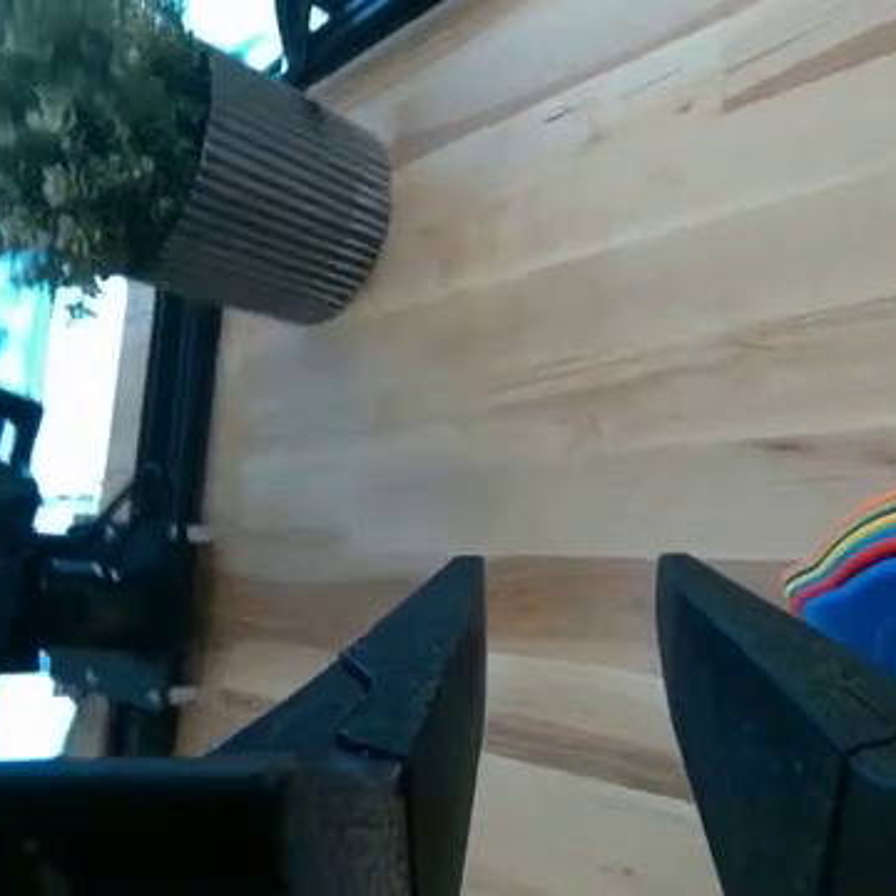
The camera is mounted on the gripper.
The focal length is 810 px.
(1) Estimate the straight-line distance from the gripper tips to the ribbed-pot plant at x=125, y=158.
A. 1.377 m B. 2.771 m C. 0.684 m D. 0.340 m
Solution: D
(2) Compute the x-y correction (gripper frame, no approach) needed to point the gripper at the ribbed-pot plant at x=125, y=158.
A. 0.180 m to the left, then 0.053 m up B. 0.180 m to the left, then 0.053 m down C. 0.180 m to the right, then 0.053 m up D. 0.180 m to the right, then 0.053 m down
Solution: A
